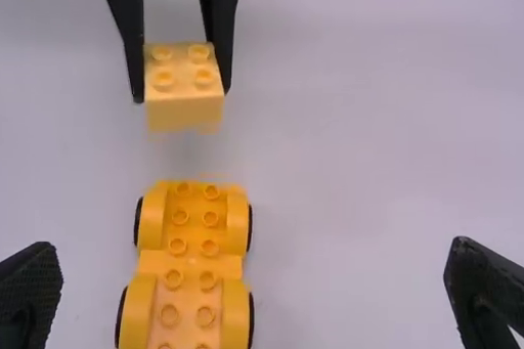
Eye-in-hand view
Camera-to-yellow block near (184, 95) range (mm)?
The depth is 159 millimetres.
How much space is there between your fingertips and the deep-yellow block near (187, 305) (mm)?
Something like 110 millimetres.
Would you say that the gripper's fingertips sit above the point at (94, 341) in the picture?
Yes.
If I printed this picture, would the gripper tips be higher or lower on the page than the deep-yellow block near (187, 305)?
The gripper tips are higher in the picture.
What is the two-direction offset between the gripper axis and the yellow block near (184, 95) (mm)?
Jog 26 millimetres to the left and 10 millimetres up.
